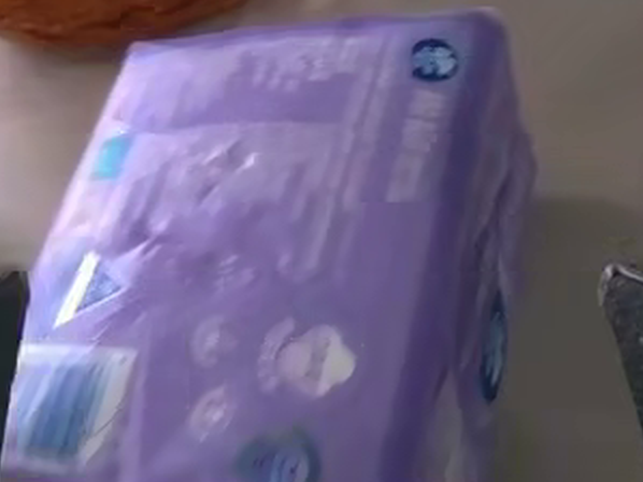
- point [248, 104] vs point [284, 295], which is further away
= point [248, 104]
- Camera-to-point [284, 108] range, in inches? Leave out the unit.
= 6.7
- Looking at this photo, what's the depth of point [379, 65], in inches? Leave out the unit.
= 6.6
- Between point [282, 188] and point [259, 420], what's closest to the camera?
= point [259, 420]
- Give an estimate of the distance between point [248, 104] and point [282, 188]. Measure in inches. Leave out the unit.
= 1.0
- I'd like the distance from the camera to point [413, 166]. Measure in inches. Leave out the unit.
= 6.0
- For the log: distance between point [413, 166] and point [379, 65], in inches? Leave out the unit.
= 1.0
